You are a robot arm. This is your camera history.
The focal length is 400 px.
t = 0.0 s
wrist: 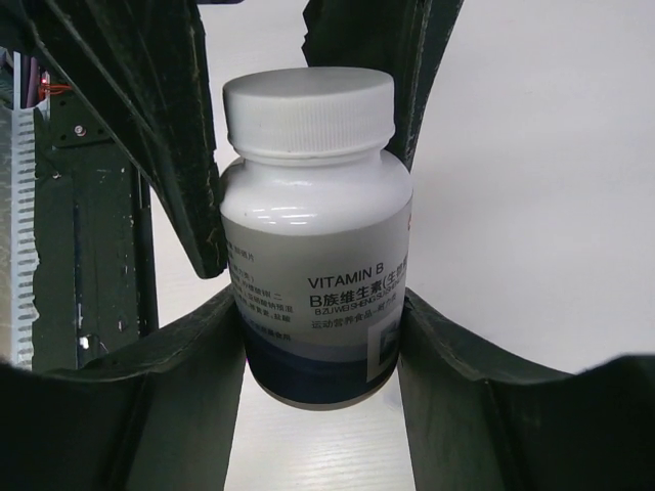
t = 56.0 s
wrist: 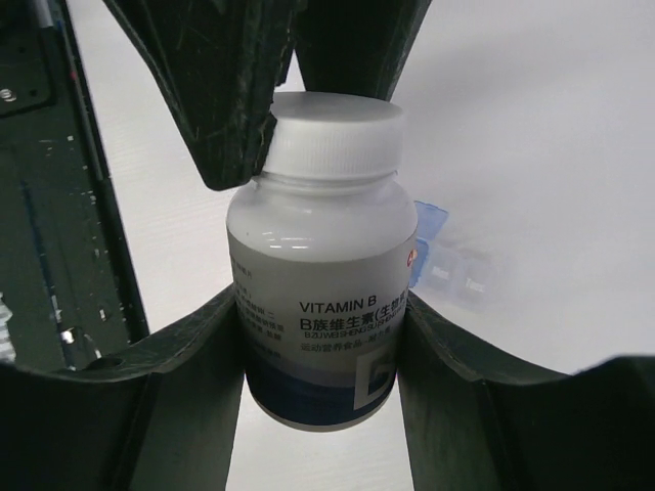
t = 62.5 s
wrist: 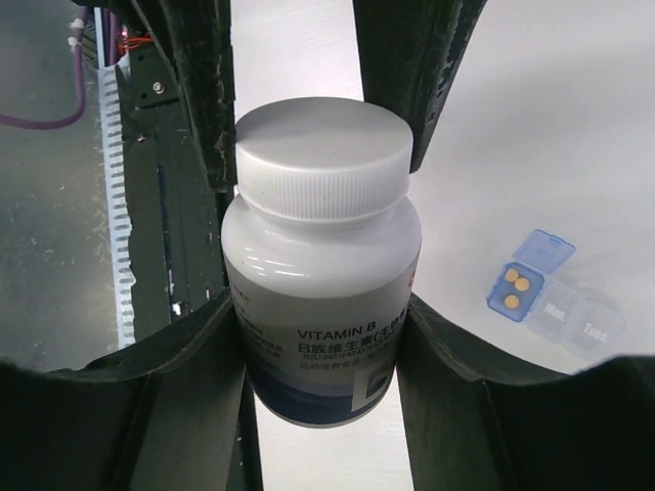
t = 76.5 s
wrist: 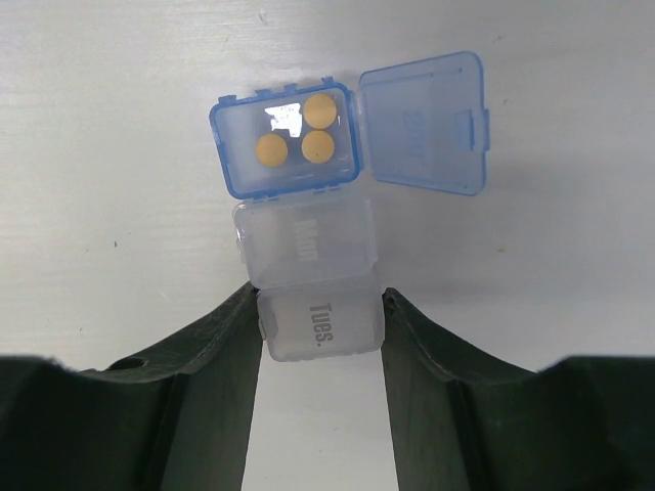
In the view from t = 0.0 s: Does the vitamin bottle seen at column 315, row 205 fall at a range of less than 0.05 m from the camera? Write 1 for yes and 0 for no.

0

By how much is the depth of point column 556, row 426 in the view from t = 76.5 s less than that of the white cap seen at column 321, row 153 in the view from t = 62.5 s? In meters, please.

0.042 m

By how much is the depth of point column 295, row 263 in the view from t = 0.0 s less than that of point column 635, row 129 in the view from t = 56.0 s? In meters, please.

0.242 m

